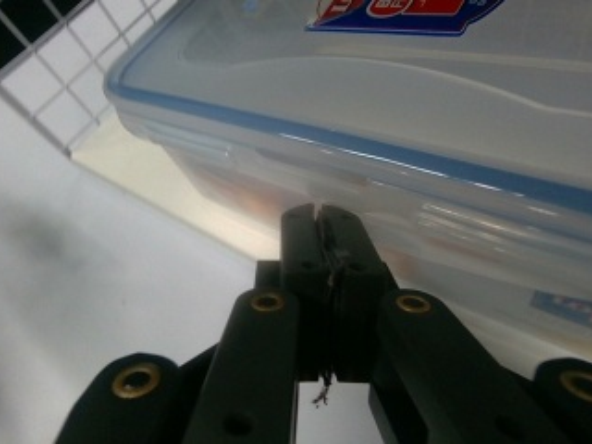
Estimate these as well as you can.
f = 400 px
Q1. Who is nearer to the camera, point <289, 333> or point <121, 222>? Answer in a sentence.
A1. The nearer one is point <289, 333>.

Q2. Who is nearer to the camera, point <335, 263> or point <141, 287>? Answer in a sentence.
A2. The nearer one is point <335, 263>.

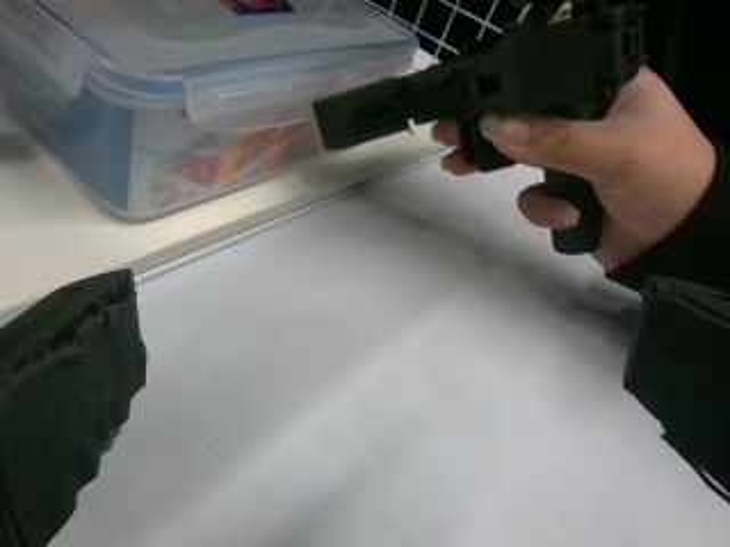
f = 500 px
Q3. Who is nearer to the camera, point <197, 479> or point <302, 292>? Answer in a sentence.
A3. The nearer one is point <197, 479>.

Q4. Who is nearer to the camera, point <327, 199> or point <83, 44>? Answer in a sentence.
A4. The nearer one is point <83, 44>.

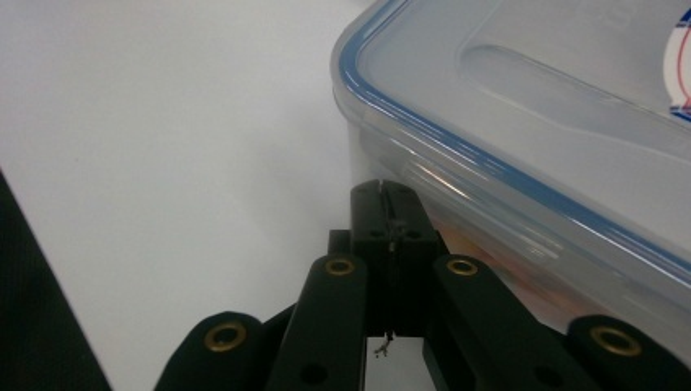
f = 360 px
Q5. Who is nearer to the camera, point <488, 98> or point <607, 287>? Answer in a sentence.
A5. The nearer one is point <607, 287>.

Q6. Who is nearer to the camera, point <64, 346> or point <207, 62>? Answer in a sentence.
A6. The nearer one is point <64, 346>.

